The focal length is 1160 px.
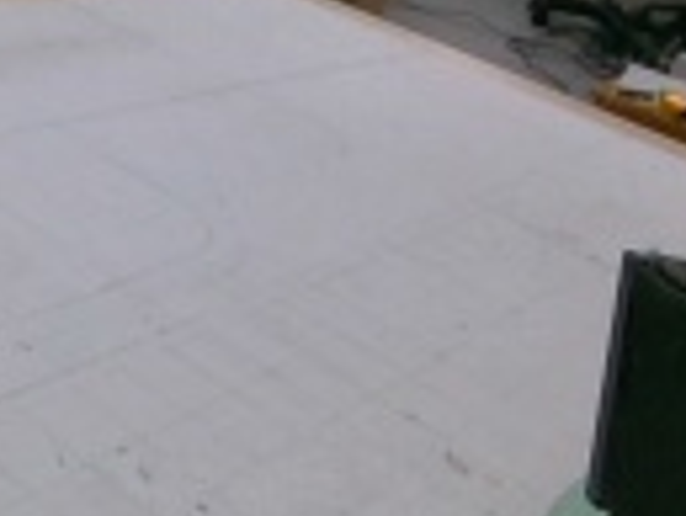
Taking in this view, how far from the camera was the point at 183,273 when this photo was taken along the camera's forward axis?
0.375 meters

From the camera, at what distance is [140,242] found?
38.6cm

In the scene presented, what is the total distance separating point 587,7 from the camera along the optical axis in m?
3.826

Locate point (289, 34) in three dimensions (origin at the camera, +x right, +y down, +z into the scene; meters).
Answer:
(-0.032, -0.127, 0.667)

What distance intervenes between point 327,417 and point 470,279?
13.1cm

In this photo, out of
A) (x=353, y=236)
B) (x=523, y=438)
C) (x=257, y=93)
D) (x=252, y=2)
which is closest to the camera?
(x=523, y=438)

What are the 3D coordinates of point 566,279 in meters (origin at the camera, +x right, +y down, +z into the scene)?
(0.081, 0.008, 0.470)

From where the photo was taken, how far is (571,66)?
3.476 meters

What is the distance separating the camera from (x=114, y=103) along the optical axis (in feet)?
1.614

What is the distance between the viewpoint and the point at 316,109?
22.26 inches

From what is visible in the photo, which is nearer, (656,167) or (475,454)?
(475,454)

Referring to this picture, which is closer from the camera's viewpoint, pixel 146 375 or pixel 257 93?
pixel 146 375

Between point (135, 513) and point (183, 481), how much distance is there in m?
0.019

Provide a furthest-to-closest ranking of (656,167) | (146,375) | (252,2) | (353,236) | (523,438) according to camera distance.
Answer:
(252,2) → (656,167) → (353,236) → (523,438) → (146,375)

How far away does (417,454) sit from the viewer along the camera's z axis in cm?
32.7

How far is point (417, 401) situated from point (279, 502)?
76 millimetres

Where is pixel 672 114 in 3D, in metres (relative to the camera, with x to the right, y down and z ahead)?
(0.764, -0.346, 3.032)

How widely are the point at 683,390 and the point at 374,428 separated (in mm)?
237

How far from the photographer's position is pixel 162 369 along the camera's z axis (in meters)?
0.321

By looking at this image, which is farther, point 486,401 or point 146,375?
point 486,401

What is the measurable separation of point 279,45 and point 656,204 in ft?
0.676

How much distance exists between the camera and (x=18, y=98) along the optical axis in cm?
46.4

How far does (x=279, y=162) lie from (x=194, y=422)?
0.200 meters
